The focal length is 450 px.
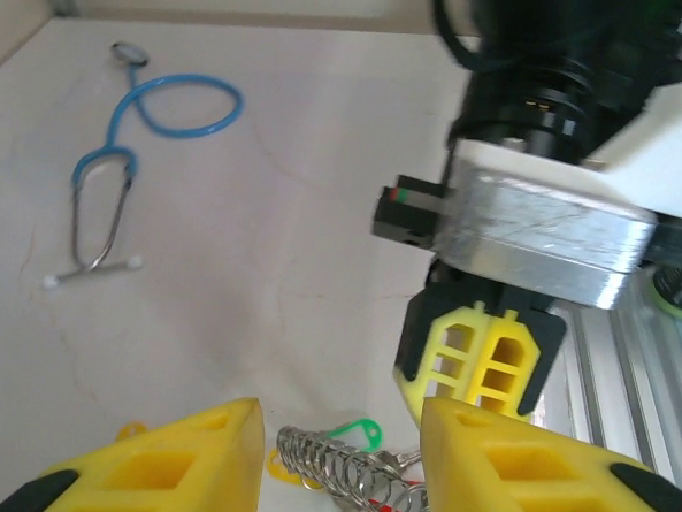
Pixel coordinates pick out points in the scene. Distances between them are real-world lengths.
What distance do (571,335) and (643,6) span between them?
24.9 centimetres

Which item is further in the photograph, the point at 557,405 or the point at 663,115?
the point at 557,405

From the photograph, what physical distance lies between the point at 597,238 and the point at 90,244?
0.435 metres

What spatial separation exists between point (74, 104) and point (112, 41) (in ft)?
0.491

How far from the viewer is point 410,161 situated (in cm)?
47.7

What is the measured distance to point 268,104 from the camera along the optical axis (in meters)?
0.544

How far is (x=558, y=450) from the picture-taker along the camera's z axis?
0.069 m

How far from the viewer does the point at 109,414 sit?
326mm

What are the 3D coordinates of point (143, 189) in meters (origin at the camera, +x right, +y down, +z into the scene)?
(-0.205, -0.069, 0.463)

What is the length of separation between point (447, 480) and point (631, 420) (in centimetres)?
31.6

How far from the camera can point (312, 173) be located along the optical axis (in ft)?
1.545

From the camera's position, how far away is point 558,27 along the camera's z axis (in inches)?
5.81

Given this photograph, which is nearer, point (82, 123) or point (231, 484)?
point (231, 484)

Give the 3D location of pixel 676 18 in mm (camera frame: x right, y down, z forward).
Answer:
(132, -93, 178)

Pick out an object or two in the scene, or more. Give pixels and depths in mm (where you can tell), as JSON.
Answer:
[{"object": "ring chain", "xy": [351, 473]}, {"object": "green tag", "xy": [360, 433], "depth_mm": 315}]

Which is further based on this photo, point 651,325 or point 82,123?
point 82,123

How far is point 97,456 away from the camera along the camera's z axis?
70 millimetres

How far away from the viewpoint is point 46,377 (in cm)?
34.4
